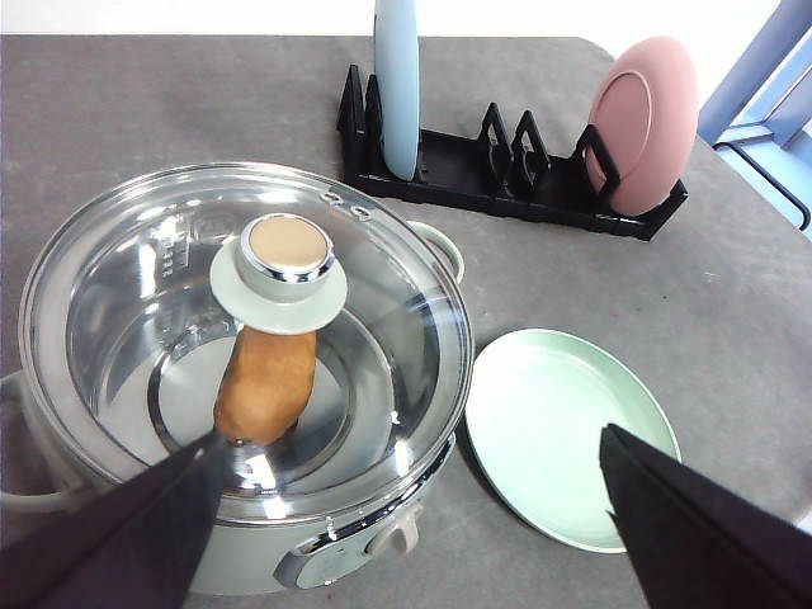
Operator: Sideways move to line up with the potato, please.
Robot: 8.8 centimeters to the left.
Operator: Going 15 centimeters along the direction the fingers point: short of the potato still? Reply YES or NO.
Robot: YES.
